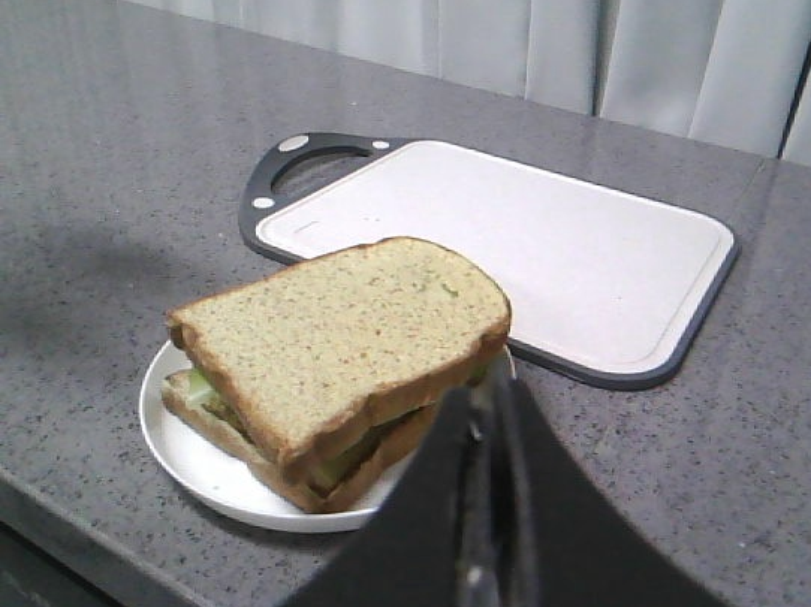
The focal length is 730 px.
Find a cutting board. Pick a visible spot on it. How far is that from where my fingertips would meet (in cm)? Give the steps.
Where the fingertips would meet: pixel (493, 442), depth: about 11.7 cm
Cutting board: pixel (609, 275), depth: about 50.2 cm
Forward = object depth - fingertip depth = 50.2 - 11.7 = 38.5 cm
Right of the fingertips: about 8.9 cm
Down from the fingertips: about -0.7 cm
Straight-line distance = sqrt(forward^2 + right^2 + down^2) = sqrt(38.5^2 + 8.9^2 + (-0.7)^2) = 39.5 cm
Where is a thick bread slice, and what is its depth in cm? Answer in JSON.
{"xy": [320, 350], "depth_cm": 32.8}
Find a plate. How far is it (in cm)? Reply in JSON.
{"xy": [207, 473], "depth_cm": 33.7}
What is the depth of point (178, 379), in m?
0.361
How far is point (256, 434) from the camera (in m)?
0.296
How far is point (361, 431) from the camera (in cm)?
30.4
